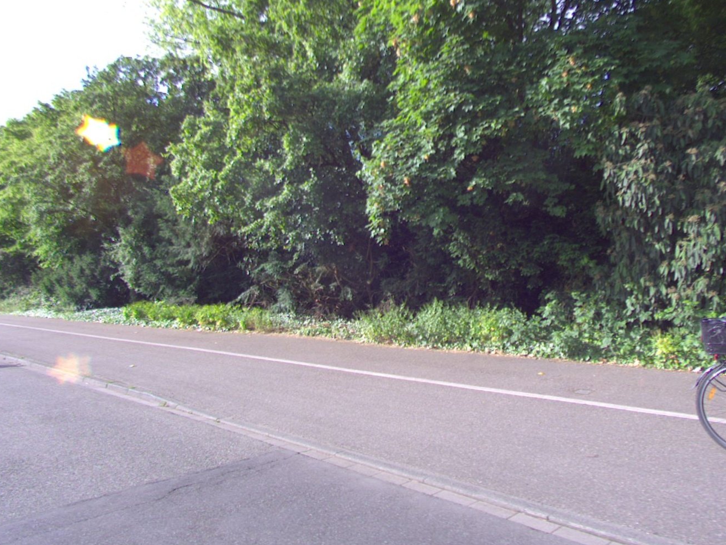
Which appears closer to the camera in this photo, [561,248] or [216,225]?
[561,248]

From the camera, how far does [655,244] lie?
25.2ft

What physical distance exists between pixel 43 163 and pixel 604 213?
2295 cm

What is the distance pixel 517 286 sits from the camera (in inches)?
403

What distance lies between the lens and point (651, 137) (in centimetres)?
728

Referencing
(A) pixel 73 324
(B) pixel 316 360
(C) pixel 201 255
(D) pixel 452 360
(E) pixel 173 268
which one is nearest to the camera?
(D) pixel 452 360

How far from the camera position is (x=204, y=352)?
12433 mm

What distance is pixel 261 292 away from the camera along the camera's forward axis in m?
16.2

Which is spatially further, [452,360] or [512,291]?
[512,291]

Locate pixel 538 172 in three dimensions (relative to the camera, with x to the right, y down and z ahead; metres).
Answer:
(2.70, -1.50, 8.30)

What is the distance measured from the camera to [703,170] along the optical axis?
7069 millimetres

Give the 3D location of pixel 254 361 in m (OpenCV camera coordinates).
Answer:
(-2.02, 1.62, 10.51)

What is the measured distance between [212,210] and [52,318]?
52.2 ft

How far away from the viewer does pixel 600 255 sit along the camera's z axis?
9.16 metres

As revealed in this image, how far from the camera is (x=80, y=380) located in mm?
9924

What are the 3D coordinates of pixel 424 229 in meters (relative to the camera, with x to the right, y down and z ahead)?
(1.23, -0.82, 10.82)

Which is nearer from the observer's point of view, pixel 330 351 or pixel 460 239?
pixel 460 239

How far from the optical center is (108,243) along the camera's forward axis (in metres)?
24.6

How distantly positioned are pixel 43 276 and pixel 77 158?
8296 mm

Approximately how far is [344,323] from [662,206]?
9.60 metres

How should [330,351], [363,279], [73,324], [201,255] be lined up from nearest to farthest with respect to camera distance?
1. [330,351]
2. [363,279]
3. [201,255]
4. [73,324]

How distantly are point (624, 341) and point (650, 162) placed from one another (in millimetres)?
2813

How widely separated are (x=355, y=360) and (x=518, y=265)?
10.9 feet
